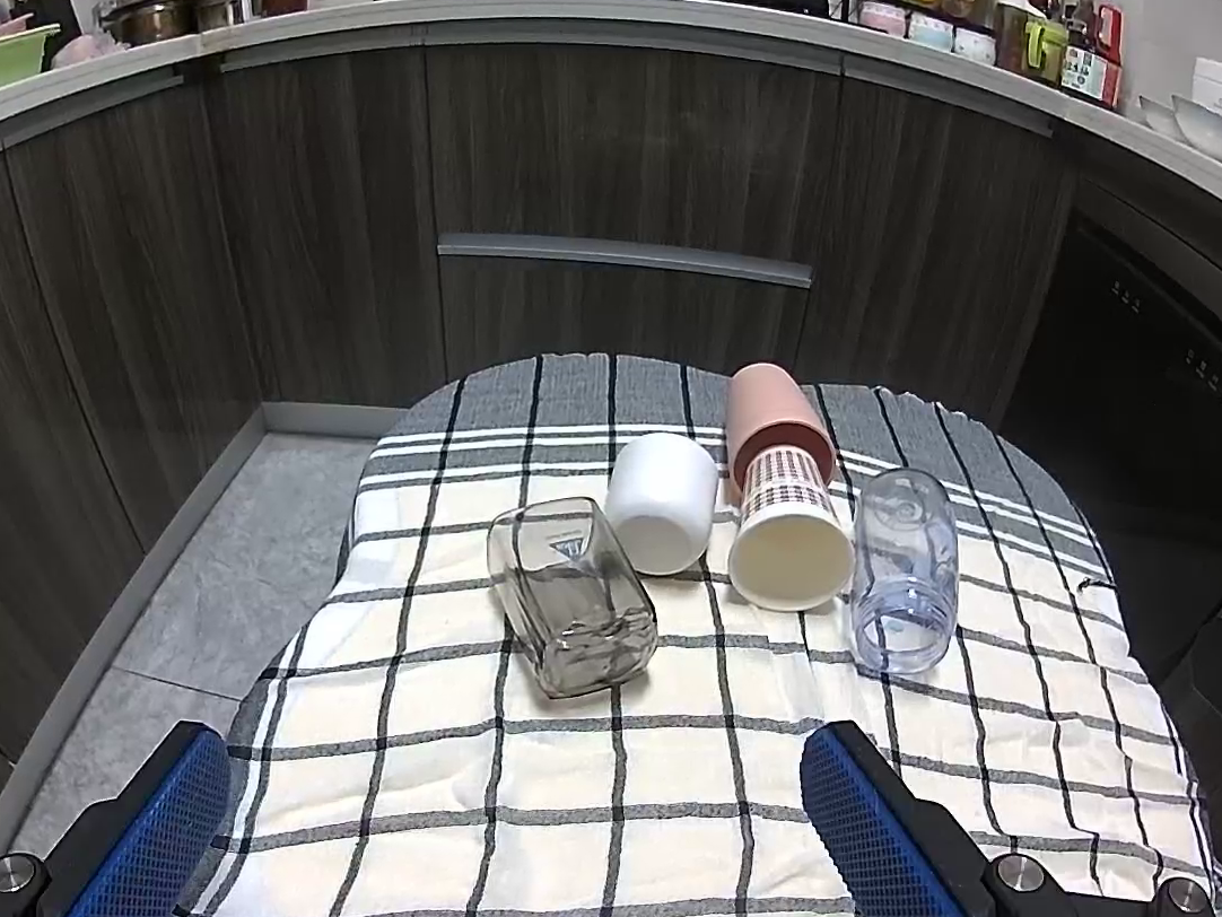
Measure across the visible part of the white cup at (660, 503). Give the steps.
Real span: about 6.4 cm
Endpoints: (607, 495), (714, 512)
Span in pixels = sqrt((714 - 607)^2 + (512 - 495)^2) = 108 px
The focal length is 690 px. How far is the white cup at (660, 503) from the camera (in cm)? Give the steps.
Distance from the camera = focal length * real span / span in pixels = 690 * 6.4 / 108 = 40.9 cm
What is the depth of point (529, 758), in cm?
32.9
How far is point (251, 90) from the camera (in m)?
0.883
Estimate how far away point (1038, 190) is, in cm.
74.4
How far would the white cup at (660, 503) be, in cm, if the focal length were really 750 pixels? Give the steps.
Distance from the camera = focal length * real span / span in pixels = 750 * 6.4 / 108 = 44.4 cm
